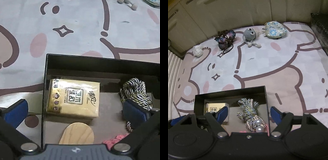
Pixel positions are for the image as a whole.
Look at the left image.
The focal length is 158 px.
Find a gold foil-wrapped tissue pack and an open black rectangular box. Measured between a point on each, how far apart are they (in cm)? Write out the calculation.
Gold foil-wrapped tissue pack: pixel (74, 99), depth ≈ 20.8 cm
Open black rectangular box: pixel (109, 61), depth ≈ 20.4 cm
Difference across the image ≈ 7.0 cm
Depth difference = 20.8 − 20.4 = 0.4 cm
Straight-line distance = √(difference across the image² + depth difference²) = √(7.0² + 0.4²) = 7.0 cm
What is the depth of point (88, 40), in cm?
28.3
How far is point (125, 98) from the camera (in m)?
0.24
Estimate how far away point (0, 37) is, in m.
0.26
